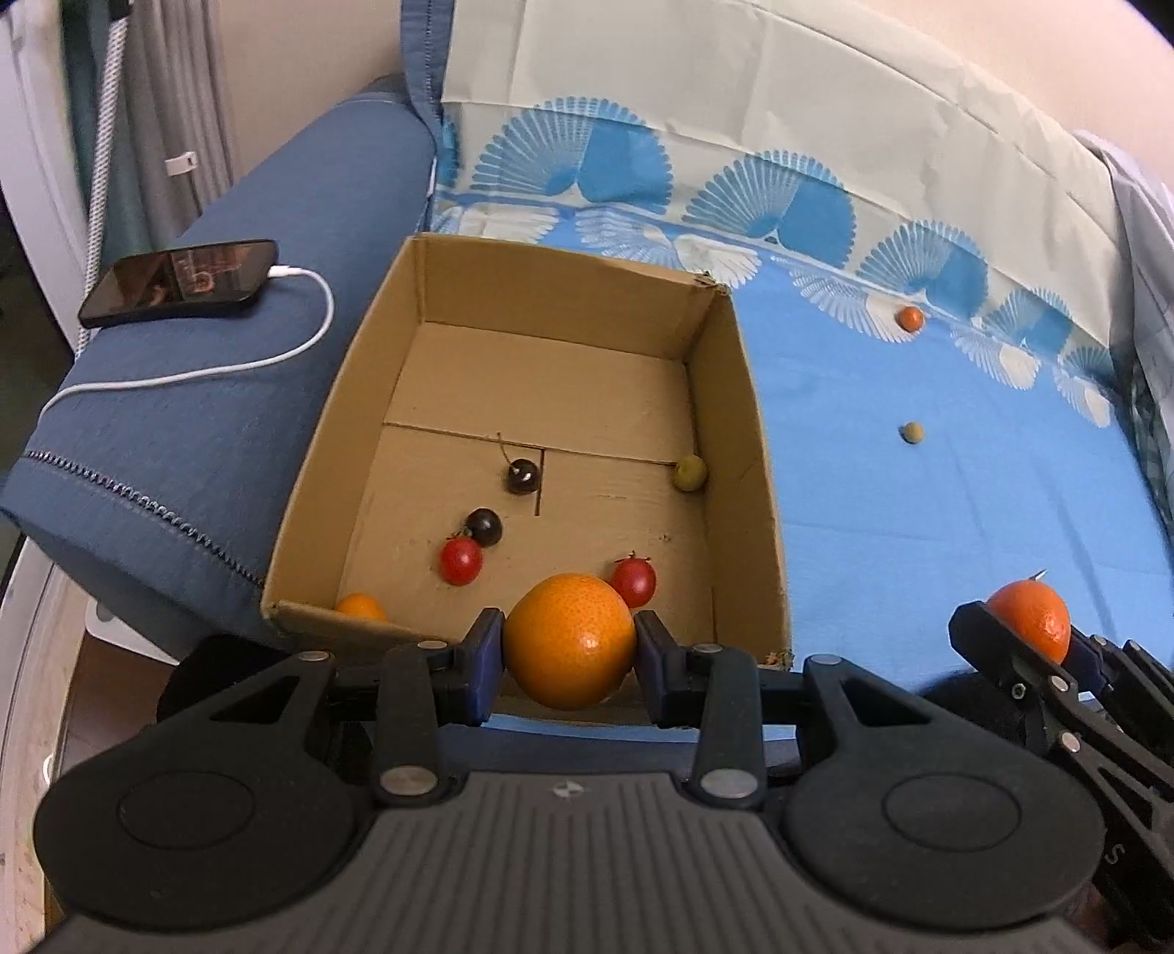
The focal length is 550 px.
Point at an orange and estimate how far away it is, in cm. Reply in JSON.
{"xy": [569, 637], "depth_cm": 12.7}
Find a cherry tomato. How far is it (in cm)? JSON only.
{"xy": [458, 555], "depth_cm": 35.1}
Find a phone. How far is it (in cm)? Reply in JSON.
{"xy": [218, 279], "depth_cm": 29.9}
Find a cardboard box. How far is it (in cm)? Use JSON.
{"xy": [605, 369], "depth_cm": 50.2}
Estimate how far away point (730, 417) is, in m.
0.403
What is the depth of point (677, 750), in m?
0.357
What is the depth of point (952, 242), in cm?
65.6
